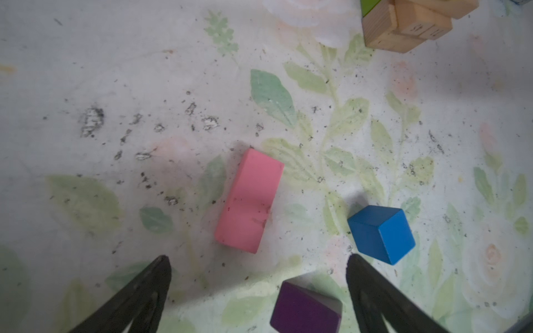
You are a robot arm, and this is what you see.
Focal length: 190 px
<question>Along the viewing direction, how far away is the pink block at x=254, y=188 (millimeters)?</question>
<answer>Looks like 126 mm.</answer>
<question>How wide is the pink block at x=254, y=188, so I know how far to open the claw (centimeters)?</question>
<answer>Roughly 3.0 cm.</answer>
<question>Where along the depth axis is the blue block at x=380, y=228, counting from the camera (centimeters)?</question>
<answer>13.8 cm from the camera.</answer>
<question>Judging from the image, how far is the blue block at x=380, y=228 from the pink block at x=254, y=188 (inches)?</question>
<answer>I get 3.9 in.</answer>
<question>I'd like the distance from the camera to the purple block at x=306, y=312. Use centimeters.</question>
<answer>12.6 cm, roughly.</answer>
